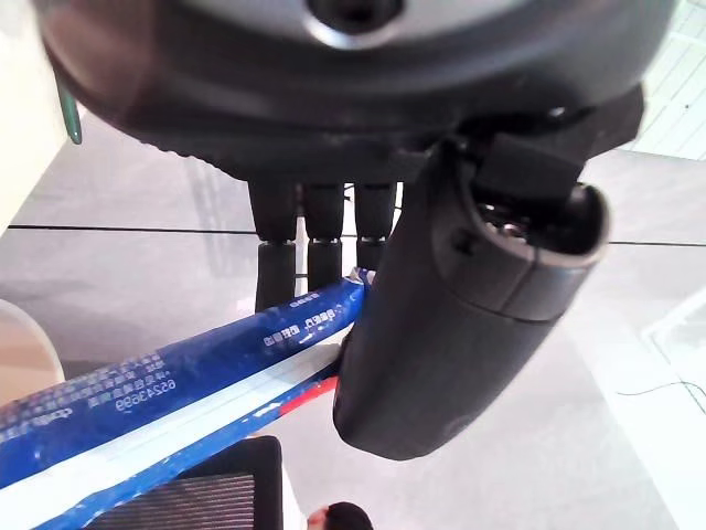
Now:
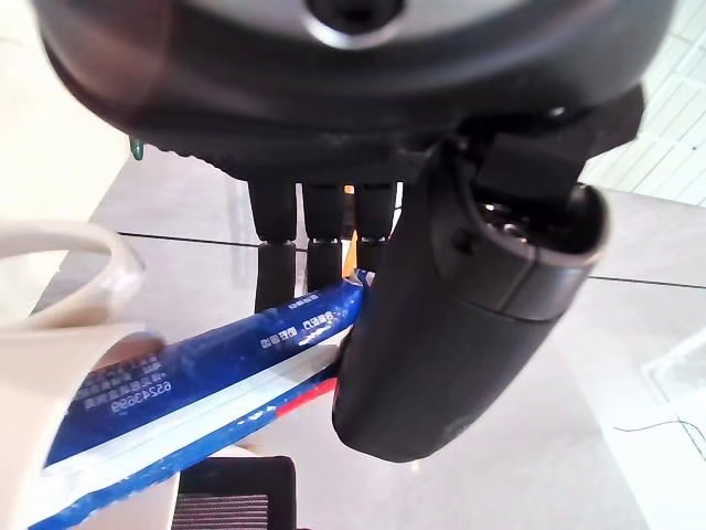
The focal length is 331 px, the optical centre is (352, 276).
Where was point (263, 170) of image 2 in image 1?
on the gripper
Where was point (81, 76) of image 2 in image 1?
on the gripper
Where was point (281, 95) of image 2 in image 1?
on the gripper
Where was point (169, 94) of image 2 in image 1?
on the gripper
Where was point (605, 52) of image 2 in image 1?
on the gripper
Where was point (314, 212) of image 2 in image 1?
on the gripper
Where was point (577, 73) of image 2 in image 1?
on the gripper
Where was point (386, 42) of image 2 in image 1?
on the gripper
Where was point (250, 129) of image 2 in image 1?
on the gripper
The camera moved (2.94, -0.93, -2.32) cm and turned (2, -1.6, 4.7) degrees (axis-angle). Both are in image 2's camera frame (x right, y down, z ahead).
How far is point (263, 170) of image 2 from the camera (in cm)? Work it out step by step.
Same point in image 1: it moves with the camera, so can't triangulate
Estimated depth: about 5.3 cm
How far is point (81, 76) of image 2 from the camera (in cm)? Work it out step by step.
Same point in image 1: it moves with the camera, so can't triangulate
Estimated depth: about 4.6 cm
